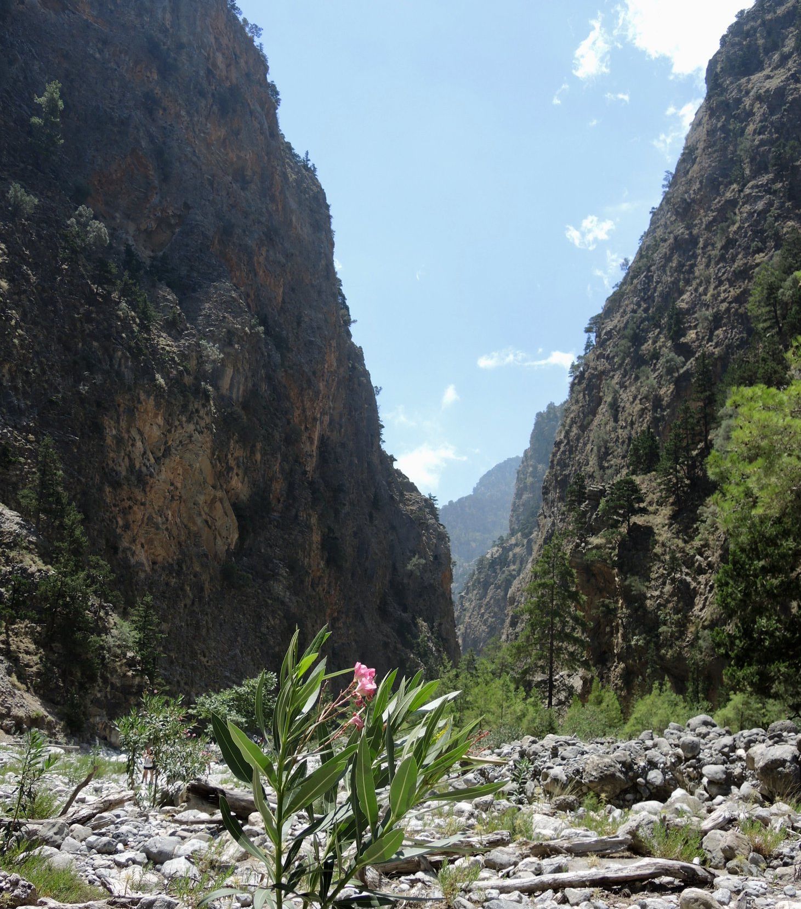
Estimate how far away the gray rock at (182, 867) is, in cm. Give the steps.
Opposite edges: (159, 870), (199, 872)
Real span ~ 24.1 cm
Span in the image = sqrt((199 - 159)**2 + (872 - 870)**2) = 40 px
Focal length ~ 600 px
Distance from the camera = focal length * real span / span in the image = 600 * 24.1 / 40 = 361.5 cm
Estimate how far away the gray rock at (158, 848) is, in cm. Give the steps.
Opposite edges: (140, 850), (181, 839)
Real span ~ 28.4 cm
Span in the image = sqrt((181 - 140)**2 + (850 - 839)**2) = 42 px
Distance from the camera = focal length * real span / span in the image = 600 * 28.4 / 42 = 405.7 cm
